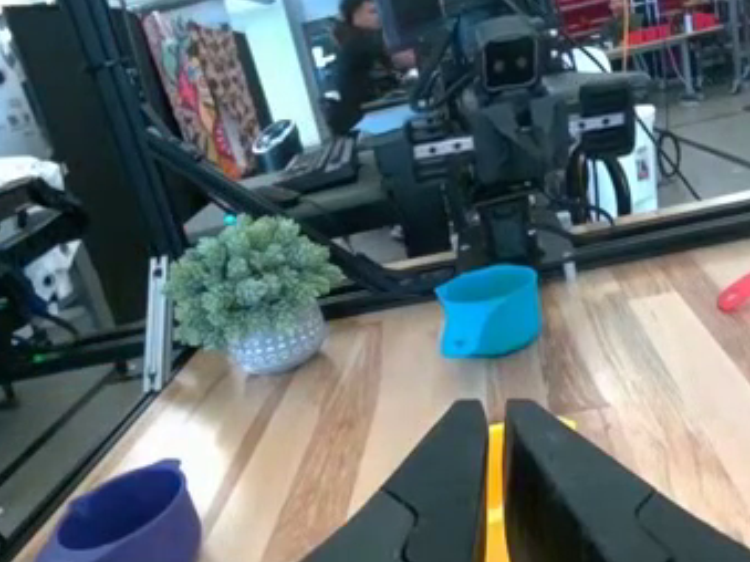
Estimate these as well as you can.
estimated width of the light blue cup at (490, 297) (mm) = 79
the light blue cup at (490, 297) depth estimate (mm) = 640
